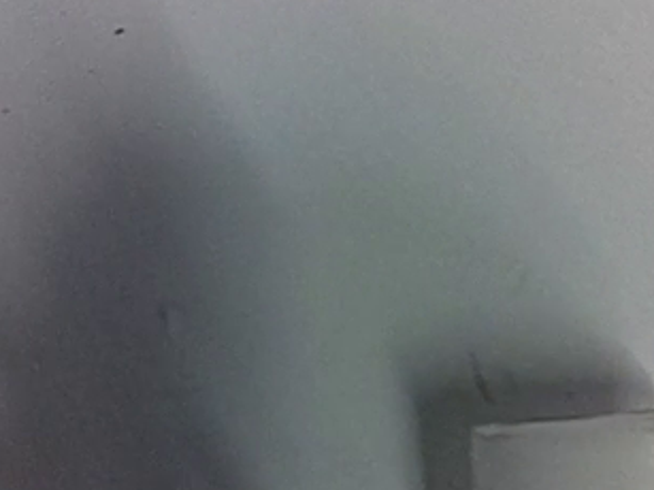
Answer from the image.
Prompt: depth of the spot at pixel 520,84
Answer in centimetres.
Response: 11.7 cm

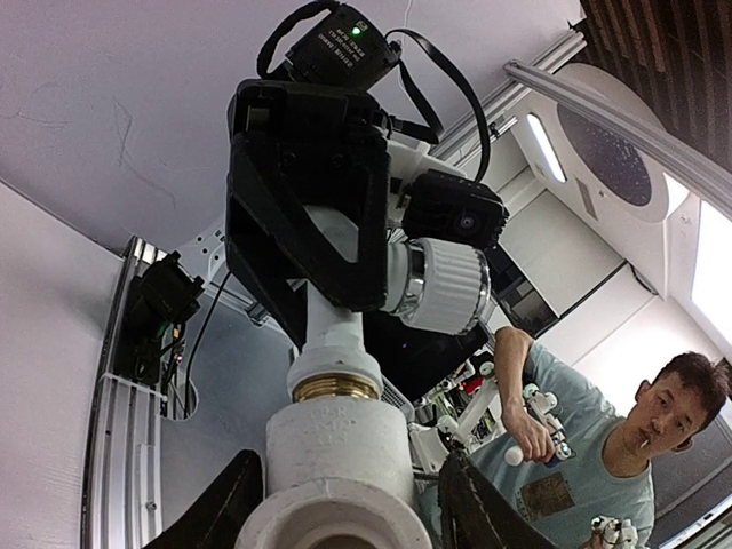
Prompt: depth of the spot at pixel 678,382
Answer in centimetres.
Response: 62.6 cm

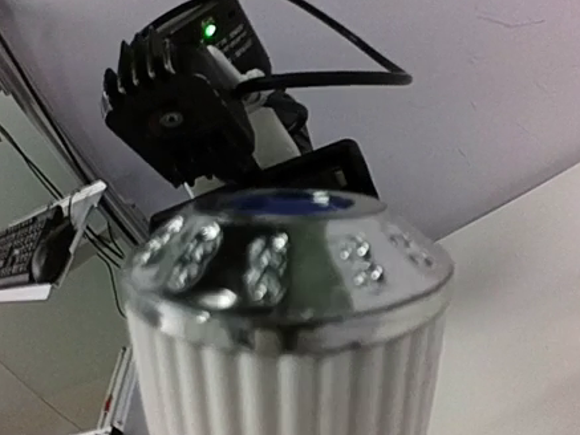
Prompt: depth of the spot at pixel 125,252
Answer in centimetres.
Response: 77.5 cm

